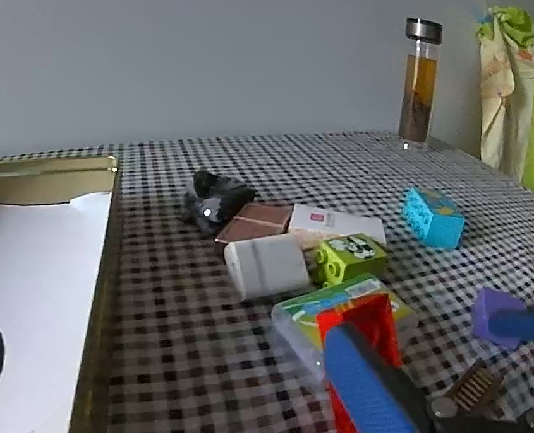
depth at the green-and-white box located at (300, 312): 20.2cm
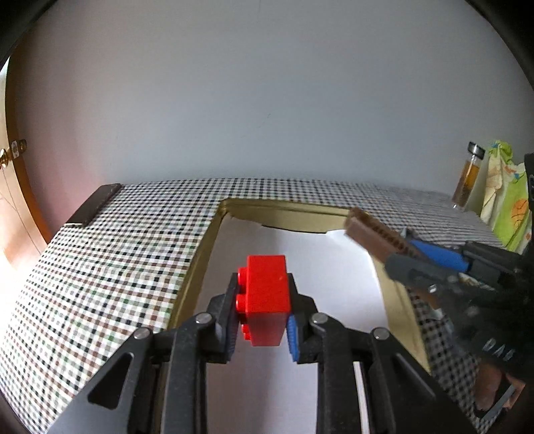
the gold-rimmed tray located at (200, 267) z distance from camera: 18.7cm
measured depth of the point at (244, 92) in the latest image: 32.6cm
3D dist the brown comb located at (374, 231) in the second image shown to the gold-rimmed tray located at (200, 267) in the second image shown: 15.3cm
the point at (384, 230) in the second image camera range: 11.6cm
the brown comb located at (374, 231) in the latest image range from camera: 11.5cm
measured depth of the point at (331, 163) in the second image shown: 42.0cm
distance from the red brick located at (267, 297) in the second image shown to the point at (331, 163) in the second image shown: 40.6cm
